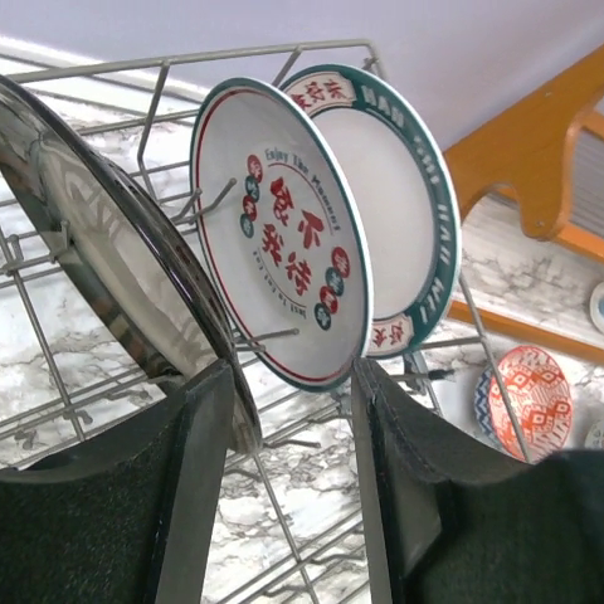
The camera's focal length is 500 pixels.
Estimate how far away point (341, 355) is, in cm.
29.7
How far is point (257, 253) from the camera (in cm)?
36.1
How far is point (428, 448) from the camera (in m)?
0.08
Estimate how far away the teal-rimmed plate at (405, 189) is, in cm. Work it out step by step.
Physical size ≈ 16.7 cm
Edges: (343, 65), (431, 332)
Apparent size = √((431 − 343)² + (332 − 65)²) = 281 px
Distance = focal length × physical size ÷ apparent size = 500 × 16.7 ÷ 281 = 29.7 cm
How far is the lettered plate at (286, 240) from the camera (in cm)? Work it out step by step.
Physical size ≈ 19.0 cm
Edges: (240, 78), (323, 389)
Apparent size = √((323 − 240)² + (389 − 78)²) = 322 px
Distance = focal length × physical size ÷ apparent size = 500 × 19.0 ÷ 322 = 29.5 cm
